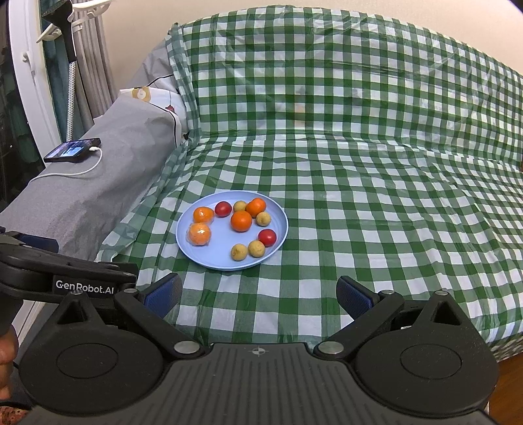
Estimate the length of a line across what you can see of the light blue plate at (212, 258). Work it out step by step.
Real size ≈ 19.7 cm
Edges: (175, 232), (288, 229)
Size in the image = √((288 − 175)² + (232 − 229)²) = 113 px
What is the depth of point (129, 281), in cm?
14.7
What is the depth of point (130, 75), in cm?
85.9
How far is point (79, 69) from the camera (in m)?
0.59
